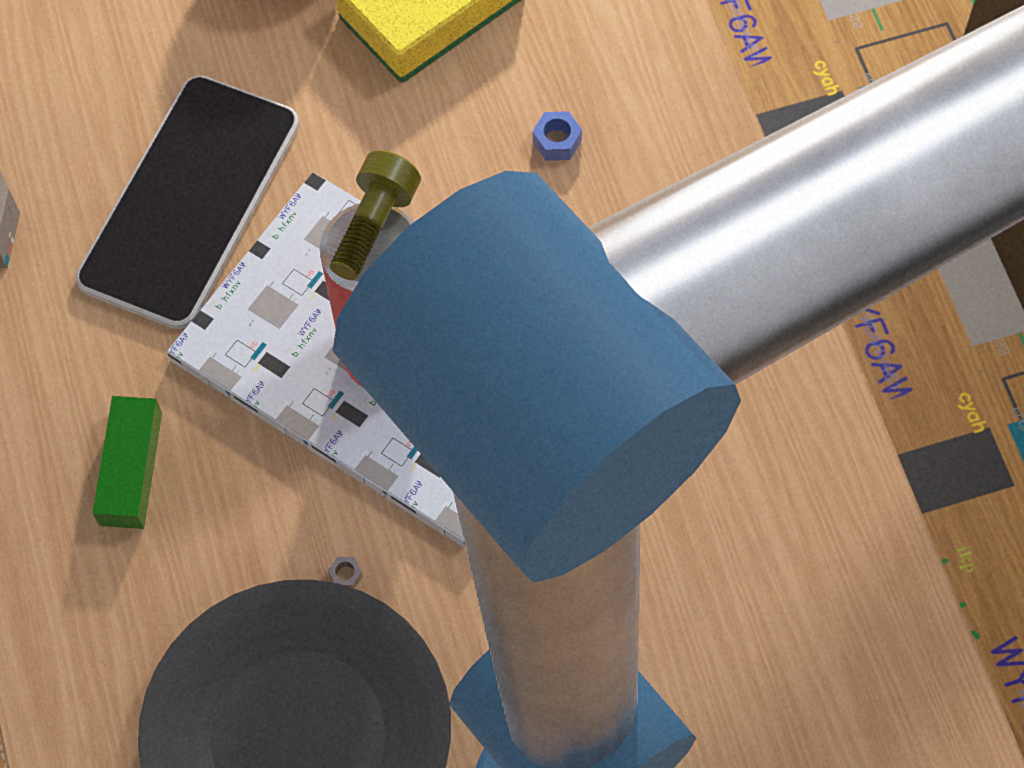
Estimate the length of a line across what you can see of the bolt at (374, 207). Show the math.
Actual size ≈ 6.9 cm
Opposite edges: (340, 276), (400, 156)
Apparent size = √((400 - 340)² + (276 - 156)²) = 134 px
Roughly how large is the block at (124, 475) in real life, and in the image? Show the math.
Actual size ≈ 7.3 cm
Opposite edges: (117, 526), (137, 397)
Apparent size = √((137 - 117)² + (526 - 397)²) = 131 px
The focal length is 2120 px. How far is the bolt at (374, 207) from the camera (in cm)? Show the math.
Depth = focal length · actual size / apparent size = 2120 · 6.9 / 134 = 109.2 cm
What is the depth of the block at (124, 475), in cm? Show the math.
Depth = focal length · actual size / apparent size = 2120 · 7.3 / 131 = 118.1 cm
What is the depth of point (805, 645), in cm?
114.1
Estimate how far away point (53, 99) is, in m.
1.287
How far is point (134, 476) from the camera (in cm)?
116.4
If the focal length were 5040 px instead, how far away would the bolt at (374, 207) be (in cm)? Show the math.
Depth = focal length · actual size / apparent size = 5040 · 6.9 / 134 = 259.5 cm
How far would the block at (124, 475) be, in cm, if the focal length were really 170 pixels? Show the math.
Depth = focal length · actual size / apparent size = 170 · 7.3 / 131 = 9.5 cm
